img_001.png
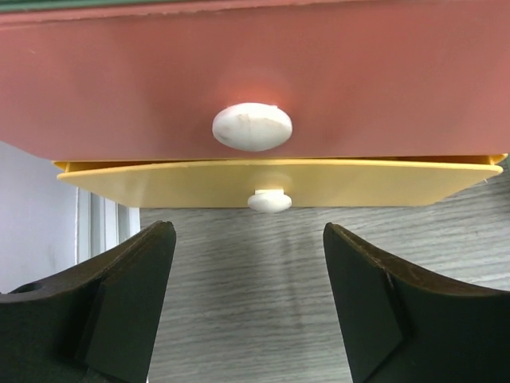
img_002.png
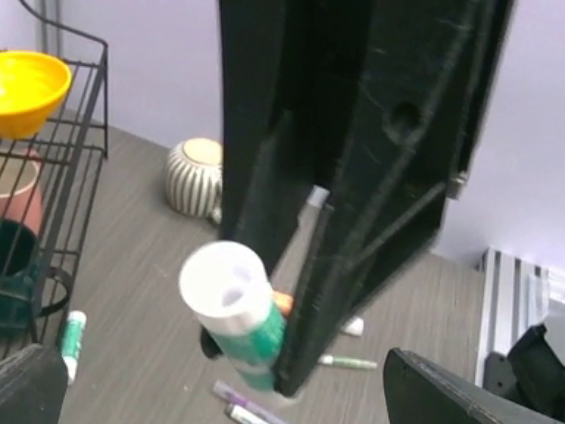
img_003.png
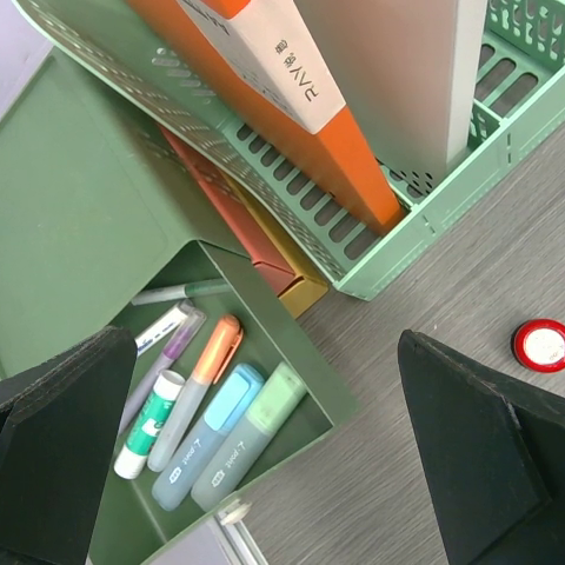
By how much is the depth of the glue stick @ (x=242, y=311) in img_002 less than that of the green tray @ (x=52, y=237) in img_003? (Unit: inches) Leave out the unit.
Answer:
6.9
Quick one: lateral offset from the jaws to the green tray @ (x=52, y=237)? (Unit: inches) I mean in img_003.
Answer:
5.7 left
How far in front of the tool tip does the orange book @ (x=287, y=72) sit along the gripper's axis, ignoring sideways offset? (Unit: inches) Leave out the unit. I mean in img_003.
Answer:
3.7
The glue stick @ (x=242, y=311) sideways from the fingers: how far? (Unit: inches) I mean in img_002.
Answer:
0.2 right
